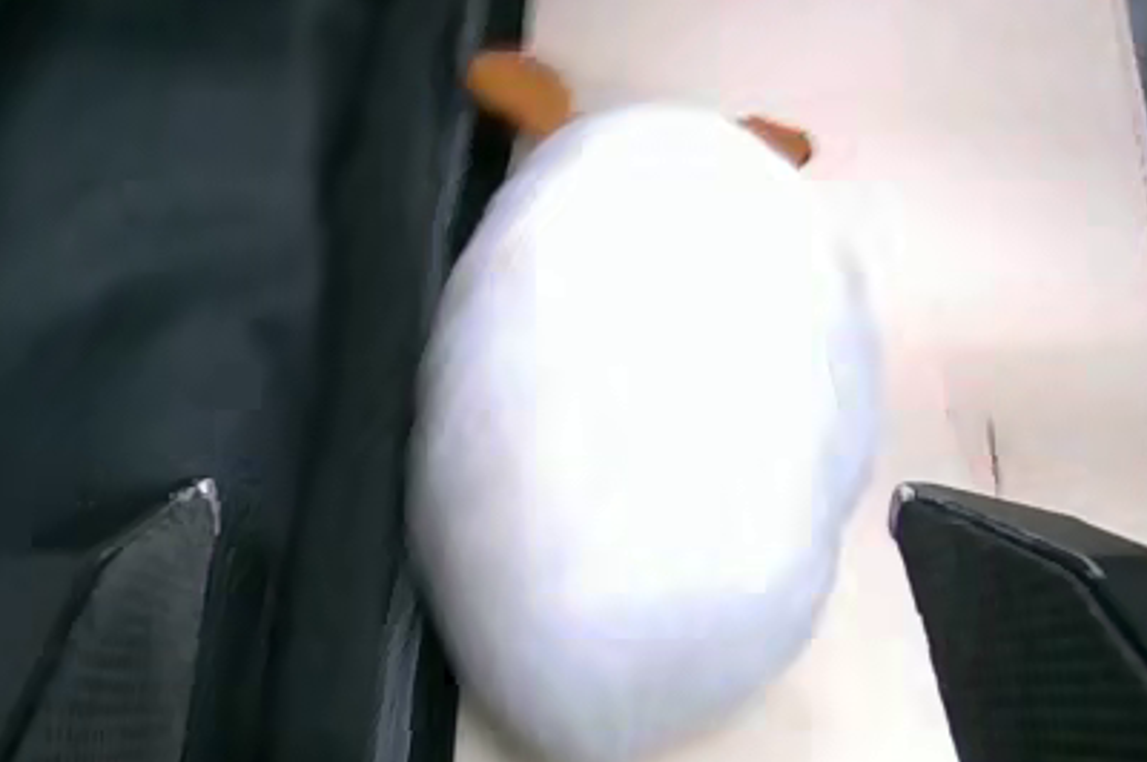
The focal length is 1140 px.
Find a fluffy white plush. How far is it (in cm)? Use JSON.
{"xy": [646, 436], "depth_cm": 13.4}
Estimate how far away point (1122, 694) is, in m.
0.069
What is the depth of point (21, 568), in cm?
7.8
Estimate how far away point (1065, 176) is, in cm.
20.2
